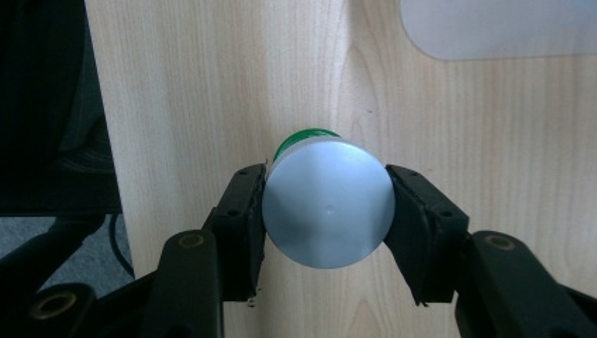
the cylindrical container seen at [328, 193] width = 4 cm
